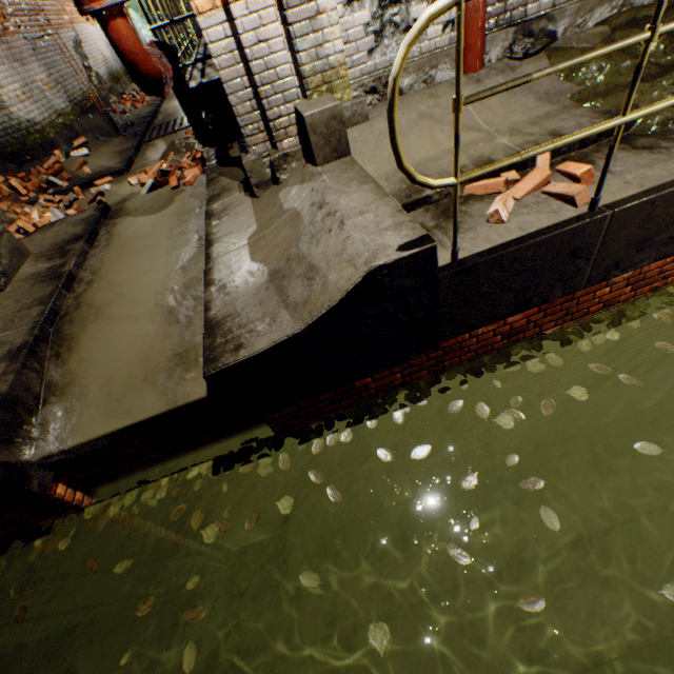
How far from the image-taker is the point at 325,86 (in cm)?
313

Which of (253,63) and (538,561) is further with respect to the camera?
(538,561)

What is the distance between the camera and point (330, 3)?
2758mm

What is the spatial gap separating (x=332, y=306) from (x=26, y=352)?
9.28ft

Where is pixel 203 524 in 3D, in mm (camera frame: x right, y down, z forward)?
(-1768, 2495, 4473)

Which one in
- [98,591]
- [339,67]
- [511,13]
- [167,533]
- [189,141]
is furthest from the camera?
[189,141]

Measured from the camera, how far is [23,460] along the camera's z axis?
8.49 ft

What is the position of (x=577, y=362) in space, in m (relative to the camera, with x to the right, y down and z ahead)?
(2.67, 0.29, 3.73)

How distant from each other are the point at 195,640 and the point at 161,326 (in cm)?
513

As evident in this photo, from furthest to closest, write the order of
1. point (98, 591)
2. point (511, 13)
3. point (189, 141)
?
1. point (189, 141)
2. point (98, 591)
3. point (511, 13)

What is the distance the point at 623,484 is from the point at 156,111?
1423 centimetres

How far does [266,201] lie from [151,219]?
2.10 meters

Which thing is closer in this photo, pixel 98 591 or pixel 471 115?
pixel 471 115

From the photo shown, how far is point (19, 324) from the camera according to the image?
3260 mm

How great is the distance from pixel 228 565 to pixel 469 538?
3.74 m

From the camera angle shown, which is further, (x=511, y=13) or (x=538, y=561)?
(x=538, y=561)

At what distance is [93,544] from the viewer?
3619mm

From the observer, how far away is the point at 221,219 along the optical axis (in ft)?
12.4

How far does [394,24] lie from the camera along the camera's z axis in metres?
3.11

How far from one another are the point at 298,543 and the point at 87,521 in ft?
10.5

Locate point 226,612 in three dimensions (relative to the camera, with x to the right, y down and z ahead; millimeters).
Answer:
(-1689, 4226, 5172)

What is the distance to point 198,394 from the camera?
8.86ft

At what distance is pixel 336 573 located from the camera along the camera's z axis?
5.19 metres
